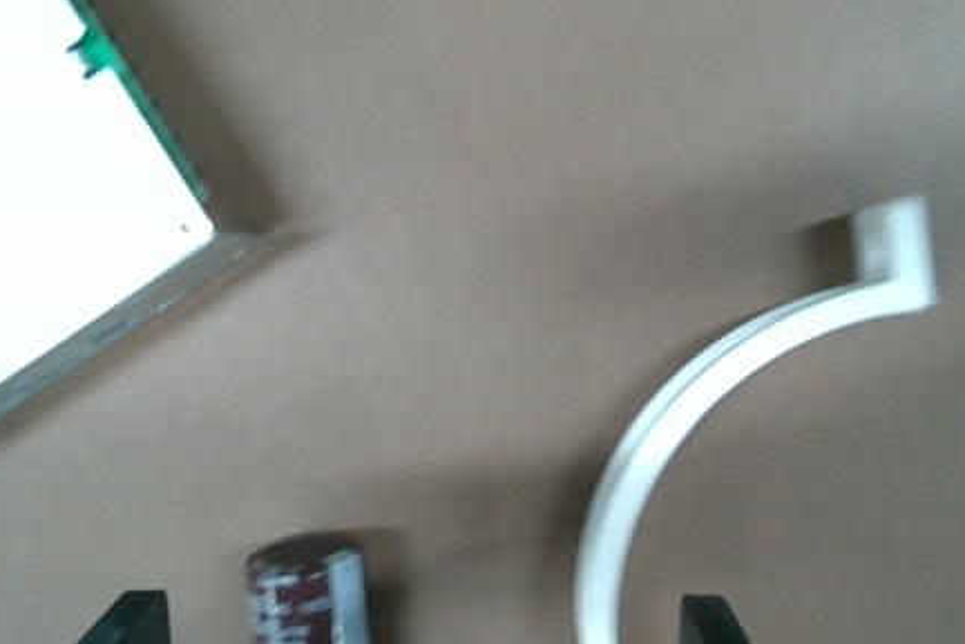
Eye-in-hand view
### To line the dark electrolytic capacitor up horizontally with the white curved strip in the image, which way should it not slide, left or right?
left

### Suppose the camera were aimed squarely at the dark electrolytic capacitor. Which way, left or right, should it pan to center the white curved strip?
right

